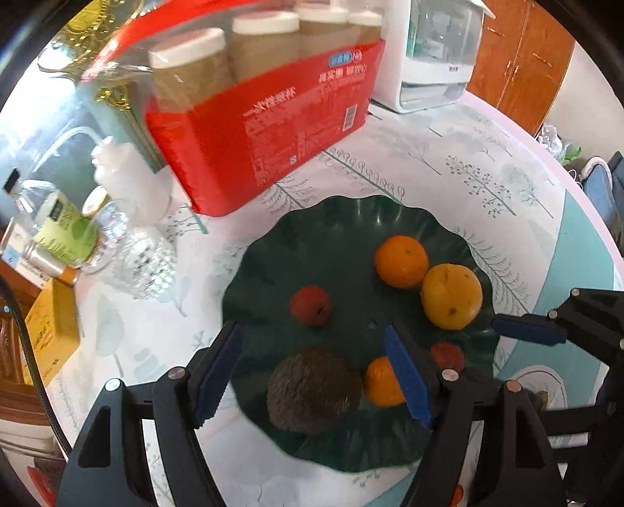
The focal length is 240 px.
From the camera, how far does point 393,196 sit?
0.255 m

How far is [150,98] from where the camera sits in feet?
0.353

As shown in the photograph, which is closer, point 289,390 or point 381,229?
point 289,390

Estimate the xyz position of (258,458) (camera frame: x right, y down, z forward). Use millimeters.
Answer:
(-45, 167, 152)

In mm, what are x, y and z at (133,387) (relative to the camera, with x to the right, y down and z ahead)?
(-69, 48, 65)

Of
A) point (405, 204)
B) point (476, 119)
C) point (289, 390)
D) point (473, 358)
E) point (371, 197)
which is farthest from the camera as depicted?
point (476, 119)

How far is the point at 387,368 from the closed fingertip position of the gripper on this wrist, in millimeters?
66

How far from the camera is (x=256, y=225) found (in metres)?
0.249

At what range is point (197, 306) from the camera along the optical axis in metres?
0.214

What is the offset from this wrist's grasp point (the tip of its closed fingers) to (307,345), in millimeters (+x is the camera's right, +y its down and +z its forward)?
(-2, 32, 58)

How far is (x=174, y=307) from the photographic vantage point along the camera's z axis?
0.703 ft

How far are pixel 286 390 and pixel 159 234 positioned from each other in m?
0.203

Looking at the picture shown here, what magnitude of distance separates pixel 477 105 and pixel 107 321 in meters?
0.803

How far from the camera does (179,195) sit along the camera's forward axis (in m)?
0.279

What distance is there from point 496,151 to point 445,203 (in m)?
0.216

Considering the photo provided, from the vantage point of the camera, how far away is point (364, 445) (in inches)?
5.63

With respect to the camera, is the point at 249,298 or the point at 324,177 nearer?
the point at 249,298

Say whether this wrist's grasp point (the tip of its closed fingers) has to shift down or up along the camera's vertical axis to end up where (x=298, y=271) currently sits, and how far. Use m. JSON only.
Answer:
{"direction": "up", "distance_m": 0.029}

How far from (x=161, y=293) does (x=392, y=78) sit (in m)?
0.422

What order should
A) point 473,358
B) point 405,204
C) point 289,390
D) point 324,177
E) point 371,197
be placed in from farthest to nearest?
1. point 324,177
2. point 405,204
3. point 371,197
4. point 473,358
5. point 289,390

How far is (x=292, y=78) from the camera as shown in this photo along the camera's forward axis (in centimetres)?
15.8

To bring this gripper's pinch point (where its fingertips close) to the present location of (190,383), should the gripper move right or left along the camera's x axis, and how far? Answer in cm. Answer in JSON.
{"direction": "left", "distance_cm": 4.1}

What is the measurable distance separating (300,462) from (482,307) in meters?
0.210

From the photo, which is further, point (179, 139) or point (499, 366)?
point (499, 366)

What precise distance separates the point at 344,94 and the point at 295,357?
26.7 centimetres

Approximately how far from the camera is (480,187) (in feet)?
0.848

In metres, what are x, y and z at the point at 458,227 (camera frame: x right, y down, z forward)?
(0.169, -0.042, 0.235)
